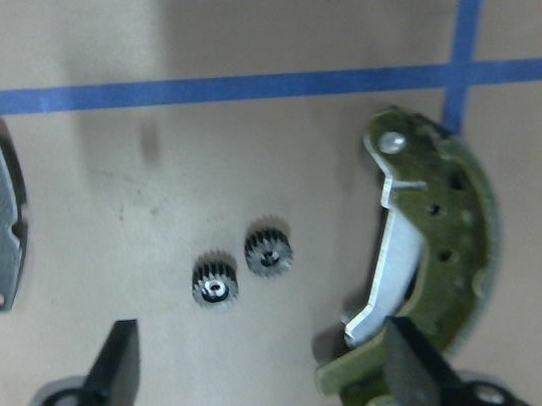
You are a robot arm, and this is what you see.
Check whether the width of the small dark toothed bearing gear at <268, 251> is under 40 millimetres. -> Yep.
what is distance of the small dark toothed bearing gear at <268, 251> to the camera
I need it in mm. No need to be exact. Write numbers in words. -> Two hundred twenty-two millimetres.
